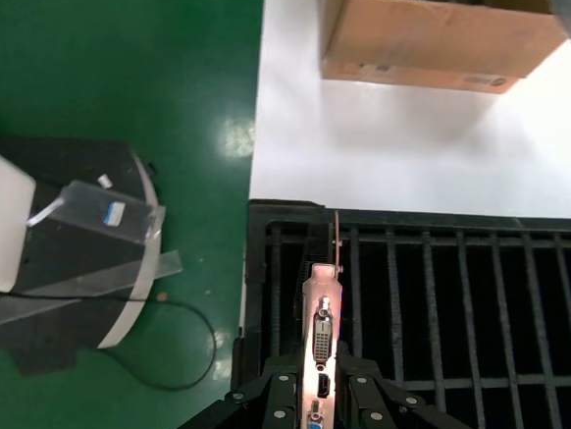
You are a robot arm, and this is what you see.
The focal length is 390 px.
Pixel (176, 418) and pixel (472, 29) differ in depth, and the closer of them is pixel (472, 29).
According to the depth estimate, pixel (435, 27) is 47.3 cm from the camera.
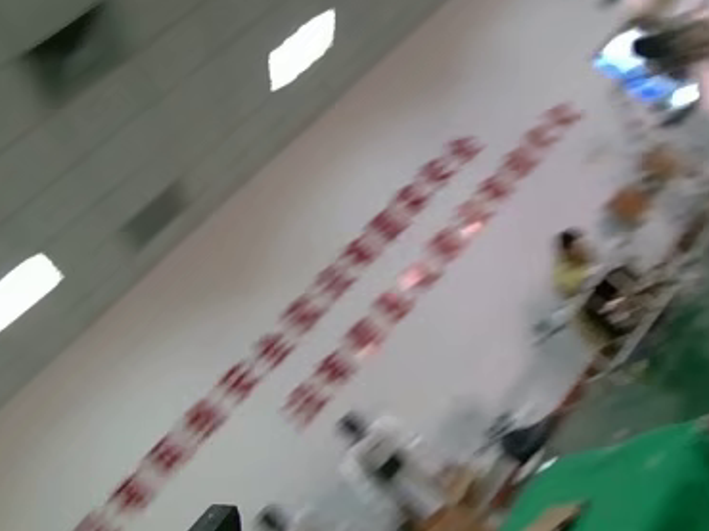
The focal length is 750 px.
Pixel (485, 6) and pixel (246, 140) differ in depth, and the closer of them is pixel (246, 140).
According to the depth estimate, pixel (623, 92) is 657.5 cm from the camera.
